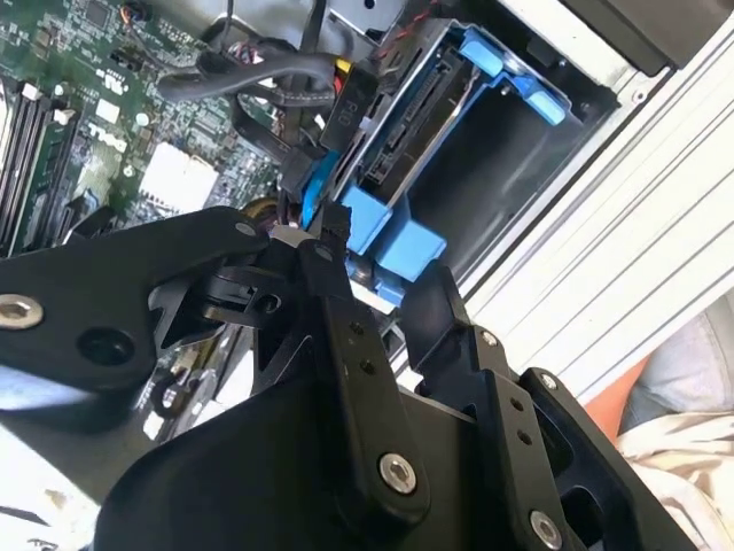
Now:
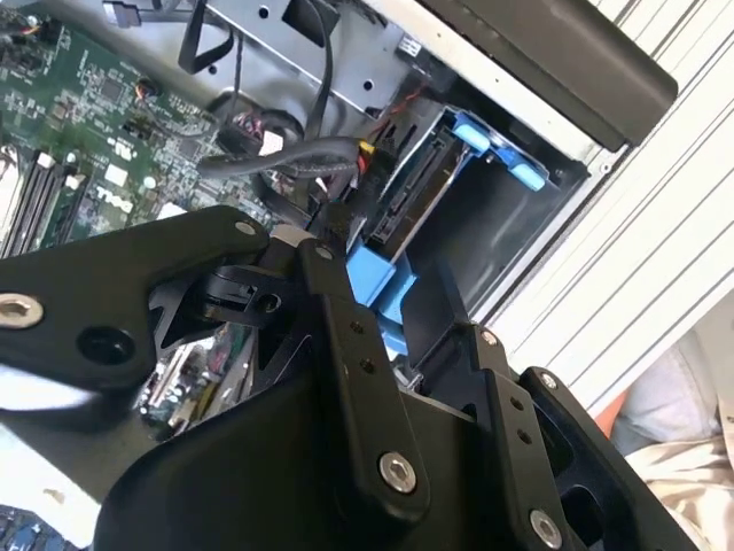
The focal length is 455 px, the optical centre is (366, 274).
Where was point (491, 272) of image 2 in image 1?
[500, 220]
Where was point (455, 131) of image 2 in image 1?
[463, 51]
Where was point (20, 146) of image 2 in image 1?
[4, 76]
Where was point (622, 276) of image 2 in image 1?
[651, 235]
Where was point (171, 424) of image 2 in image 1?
[173, 371]
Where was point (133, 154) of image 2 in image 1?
[124, 88]
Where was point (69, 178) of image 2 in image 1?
[57, 112]
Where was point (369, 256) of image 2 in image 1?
[364, 198]
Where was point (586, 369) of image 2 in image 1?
[604, 333]
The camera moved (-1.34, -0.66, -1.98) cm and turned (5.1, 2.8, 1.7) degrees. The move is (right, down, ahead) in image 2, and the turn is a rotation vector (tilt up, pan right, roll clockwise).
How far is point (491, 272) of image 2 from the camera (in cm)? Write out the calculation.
In image 1: (500, 220)
Lens distortion: small
Corrected for the turn = (500, 220) rotated by (-5.1, -2.8, -1.7) degrees = (474, 258)
Disparity in x = 474 − 491 = -17 px
Pixels from centre = 474 − 366 = 108 px
Depth = (focal length × move right − pixels from centre × move ahead) ÷ disparity = (455 × (-1.34) − 108 × (-1.98)) ÷ (-17) = (-609.7 − (-213.84)) ÷ (-17) = -395.86 ÷ (-17) = 23.3 cm
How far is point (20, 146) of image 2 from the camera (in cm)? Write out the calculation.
In image 1: (4, 76)
Lens distortion: small
Corrected for the turn = (4, 76) rotated by (-5.1, -2.8, -1.7) degrees = (-26, 127)
Disparity in x = -26 − 20 = -46 px
Pixels from centre = -26 − 366 = -392 px
Depth = (focal length × move right − pixels from centre × move ahead) ÷ disparity = (455 × (-1.34) − (-392) × (-1.98)) ÷ (-46) = (-609.7 − 776.16) ÷ (-46) = -1385.86 ÷ (-46) = 30.1 cm
